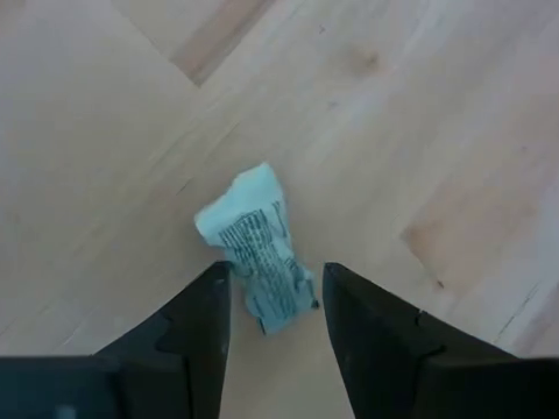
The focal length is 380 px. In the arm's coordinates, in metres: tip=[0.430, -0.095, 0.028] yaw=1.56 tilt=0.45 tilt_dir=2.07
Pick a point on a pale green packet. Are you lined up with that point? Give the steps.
Pale green packet: pixel (242, 221)
Going straight down, the gripper lands at: (276, 276)
Error right in the image ≈ -0.010 m
Error up in the image ≈ 0.017 m
Image right, in the arm's axes = (cos(yaw), sin(yaw)) = (cos(1.56), sin(1.56)) = (0.011, 1.000)
Image up, in the arm's axes = (-sin(yaw), cos(yaw)) = (-1.000, 0.011)
Move = error right * image right + error up * image up = -0.010 * (0.011, 1.000) + 0.017 * (-1.000, 0.011) = (-0.017, -0.010) m
Target = tip + move = (0.430, -0.095) + (-0.017, -0.010) = (0.413, -0.105) m
Distance to move = sqrt((-0.017)^2 + (-0.010)^2) = 0.01972 m
Lined up (within 0.02 m)? 0.01972 < 0.02, so yes
